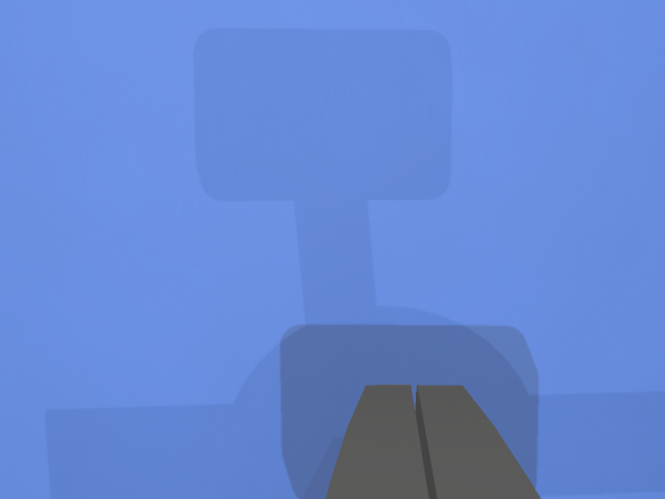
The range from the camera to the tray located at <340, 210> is 0.11 m.
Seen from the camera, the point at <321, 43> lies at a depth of 0.11 m.
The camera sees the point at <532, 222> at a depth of 0.11 m.
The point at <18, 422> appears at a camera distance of 0.11 m.
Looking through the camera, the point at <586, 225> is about 0.11 m away.
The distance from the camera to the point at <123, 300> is 0.11 m.
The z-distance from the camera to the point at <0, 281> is 0.11 m.
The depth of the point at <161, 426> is 0.12 m.
